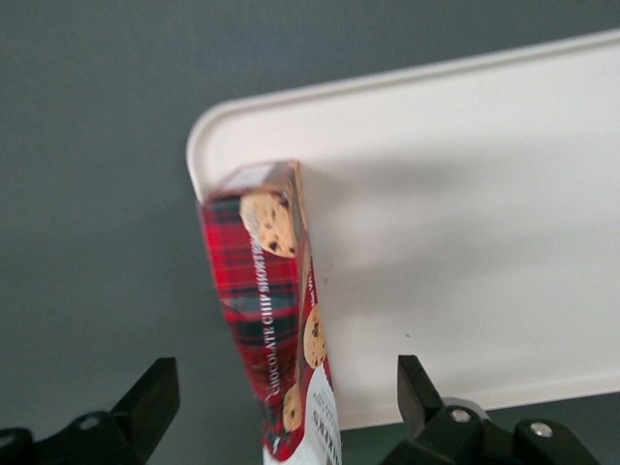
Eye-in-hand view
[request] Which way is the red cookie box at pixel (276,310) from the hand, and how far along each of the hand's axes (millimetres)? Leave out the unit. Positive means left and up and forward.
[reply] +1, +30, -22
